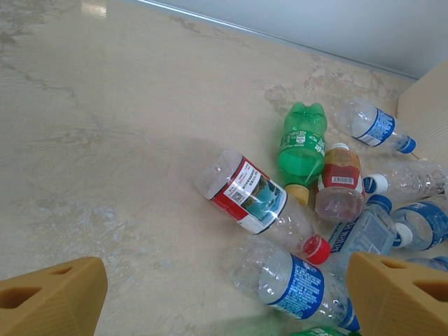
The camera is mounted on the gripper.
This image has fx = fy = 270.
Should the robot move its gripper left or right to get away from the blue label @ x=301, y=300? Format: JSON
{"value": "left"}
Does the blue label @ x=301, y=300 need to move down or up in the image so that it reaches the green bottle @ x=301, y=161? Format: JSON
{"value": "up"}
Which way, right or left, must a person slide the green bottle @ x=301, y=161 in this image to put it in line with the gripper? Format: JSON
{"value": "left"}
